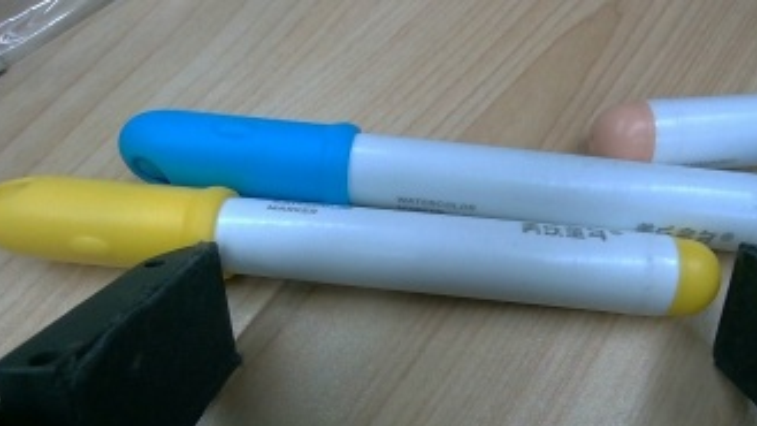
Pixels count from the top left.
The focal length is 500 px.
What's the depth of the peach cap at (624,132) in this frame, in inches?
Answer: approximately 3.9 inches
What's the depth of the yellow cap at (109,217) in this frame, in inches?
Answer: approximately 3.5 inches
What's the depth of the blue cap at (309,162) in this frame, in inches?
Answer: approximately 3.7 inches
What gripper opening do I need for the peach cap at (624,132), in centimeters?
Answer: approximately 1.2 centimeters
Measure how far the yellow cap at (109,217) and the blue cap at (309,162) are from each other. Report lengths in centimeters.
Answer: approximately 3.6 centimeters
